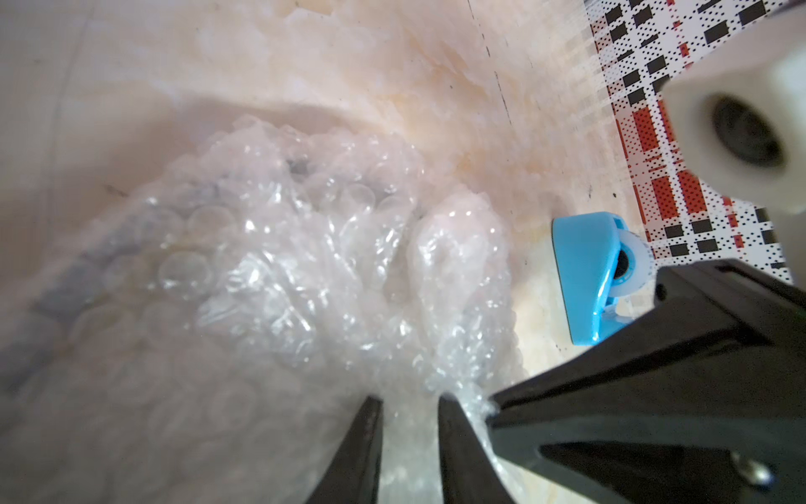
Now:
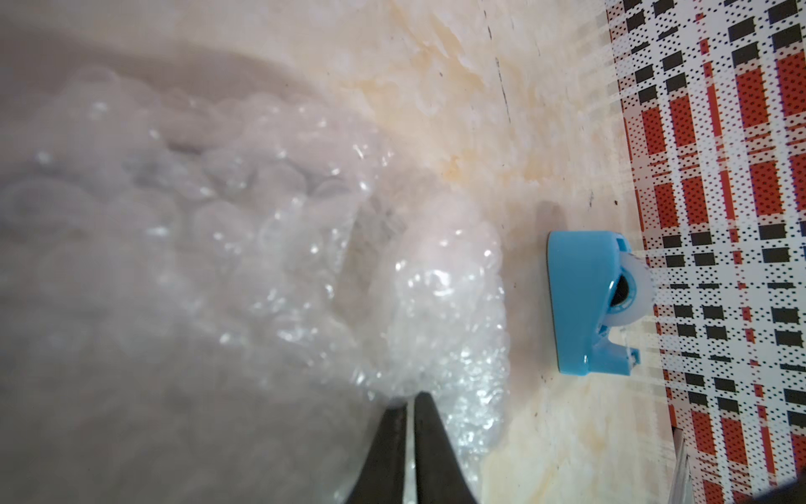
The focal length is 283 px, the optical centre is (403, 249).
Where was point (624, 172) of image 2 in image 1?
[621, 170]
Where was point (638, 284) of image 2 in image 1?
[636, 256]
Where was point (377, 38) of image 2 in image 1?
[401, 61]
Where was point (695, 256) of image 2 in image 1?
[698, 243]
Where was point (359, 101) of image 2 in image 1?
[391, 109]
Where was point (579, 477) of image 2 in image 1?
hidden
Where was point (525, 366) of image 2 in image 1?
[540, 334]
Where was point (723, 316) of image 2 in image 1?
hidden
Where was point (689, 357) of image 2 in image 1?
hidden
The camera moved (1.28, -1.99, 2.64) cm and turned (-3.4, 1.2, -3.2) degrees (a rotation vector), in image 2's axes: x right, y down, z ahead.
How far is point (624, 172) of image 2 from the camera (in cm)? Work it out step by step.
Match in image 1: (621, 170)
Lens distortion: small
Without the rotation = (621, 170) rotated by (3.4, -1.2, 3.2) degrees = (620, 165)
Parallax in y = 165 − 172 = -7 px, too small to triangulate
Estimated depth ≈ 40.0 cm
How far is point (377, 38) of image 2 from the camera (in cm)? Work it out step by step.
Match in image 1: (401, 61)
Lens distortion: small, but non-square pixels can throw off triangulation
Estimated depth ≈ 12.4 cm
